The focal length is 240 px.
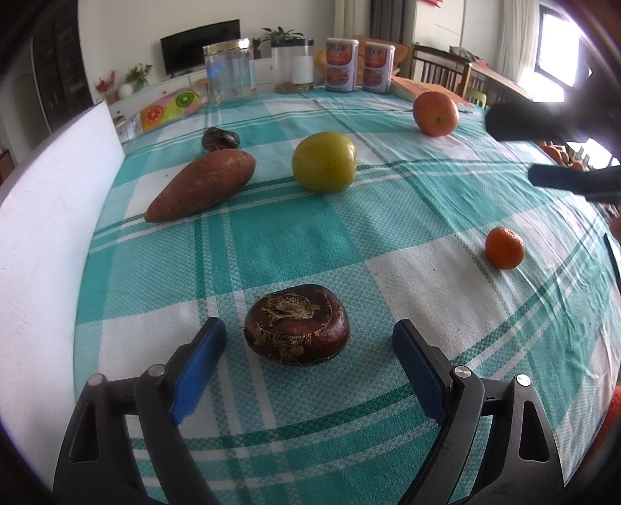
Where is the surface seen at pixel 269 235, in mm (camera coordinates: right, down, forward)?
(-25, -14, 153)

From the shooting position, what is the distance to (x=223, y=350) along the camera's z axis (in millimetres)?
108

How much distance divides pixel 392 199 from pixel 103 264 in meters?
0.235

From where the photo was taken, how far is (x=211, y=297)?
12.5cm

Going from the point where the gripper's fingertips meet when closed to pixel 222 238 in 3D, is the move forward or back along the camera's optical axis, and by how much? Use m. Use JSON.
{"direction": "forward", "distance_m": 0.022}

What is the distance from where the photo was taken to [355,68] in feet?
1.165

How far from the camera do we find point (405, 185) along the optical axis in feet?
0.615

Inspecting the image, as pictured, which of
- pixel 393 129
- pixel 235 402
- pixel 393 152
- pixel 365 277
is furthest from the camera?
pixel 393 129

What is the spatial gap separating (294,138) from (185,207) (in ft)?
0.495

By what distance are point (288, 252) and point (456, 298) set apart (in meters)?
0.107

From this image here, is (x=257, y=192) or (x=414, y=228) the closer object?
(x=414, y=228)

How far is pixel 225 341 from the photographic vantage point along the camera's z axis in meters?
0.109

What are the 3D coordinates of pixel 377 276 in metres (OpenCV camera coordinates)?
(0.041, 0.011, 0.134)

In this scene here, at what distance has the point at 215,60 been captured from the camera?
0.284m

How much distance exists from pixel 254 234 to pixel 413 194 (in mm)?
131

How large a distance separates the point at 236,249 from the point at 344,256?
67mm

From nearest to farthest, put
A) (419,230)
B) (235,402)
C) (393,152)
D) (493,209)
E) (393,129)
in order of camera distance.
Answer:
(235,402), (419,230), (493,209), (393,152), (393,129)

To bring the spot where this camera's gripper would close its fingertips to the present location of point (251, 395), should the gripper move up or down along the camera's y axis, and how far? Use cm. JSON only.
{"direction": "down", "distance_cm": 2.9}

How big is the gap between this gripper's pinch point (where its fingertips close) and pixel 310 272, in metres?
0.027

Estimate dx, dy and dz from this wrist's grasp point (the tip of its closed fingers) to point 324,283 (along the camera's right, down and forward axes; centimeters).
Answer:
(1.0, -2.0, 0.2)

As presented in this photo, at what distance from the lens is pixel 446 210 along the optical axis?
0.171 m

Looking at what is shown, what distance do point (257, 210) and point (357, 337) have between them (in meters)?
0.111

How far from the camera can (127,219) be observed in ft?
0.548

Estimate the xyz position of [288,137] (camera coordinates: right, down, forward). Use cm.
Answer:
(-2.1, -13.4, 24.4)

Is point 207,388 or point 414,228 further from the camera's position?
point 414,228

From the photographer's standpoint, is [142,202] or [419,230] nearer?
[419,230]

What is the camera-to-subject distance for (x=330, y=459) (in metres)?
0.077
